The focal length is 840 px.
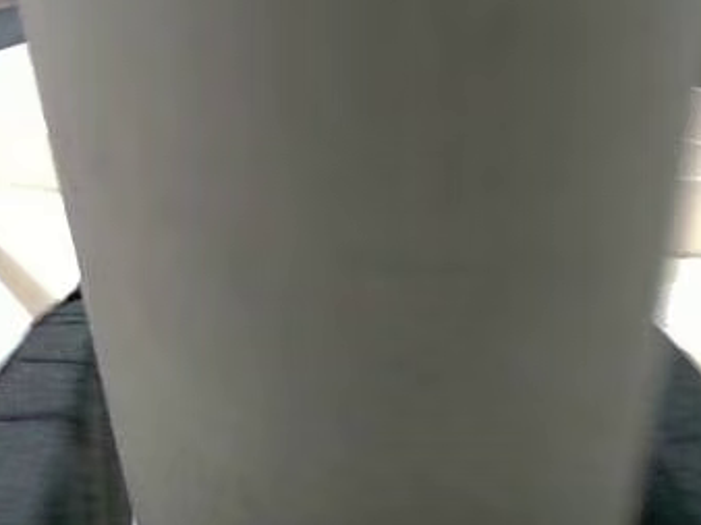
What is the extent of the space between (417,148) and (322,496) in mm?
24

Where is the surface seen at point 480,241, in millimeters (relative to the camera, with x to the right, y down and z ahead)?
(8, -1, 52)

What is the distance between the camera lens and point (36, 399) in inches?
2.68

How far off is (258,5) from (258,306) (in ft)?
0.061

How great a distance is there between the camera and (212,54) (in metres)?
0.047

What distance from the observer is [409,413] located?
0.054 metres

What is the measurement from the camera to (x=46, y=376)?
70mm

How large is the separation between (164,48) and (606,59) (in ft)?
0.083

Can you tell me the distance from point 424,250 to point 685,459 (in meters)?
0.030

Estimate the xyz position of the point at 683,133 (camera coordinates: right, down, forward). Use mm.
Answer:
(21, -8, 56)

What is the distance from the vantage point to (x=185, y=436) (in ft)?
0.187

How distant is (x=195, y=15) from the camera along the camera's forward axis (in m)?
0.046

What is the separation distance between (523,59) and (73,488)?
0.045m

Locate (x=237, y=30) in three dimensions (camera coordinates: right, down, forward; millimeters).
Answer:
(-6, -13, 46)

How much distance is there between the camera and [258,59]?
0.047 meters

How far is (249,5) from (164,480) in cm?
3.4

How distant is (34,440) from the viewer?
6.4 cm

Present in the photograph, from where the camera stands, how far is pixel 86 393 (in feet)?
0.228
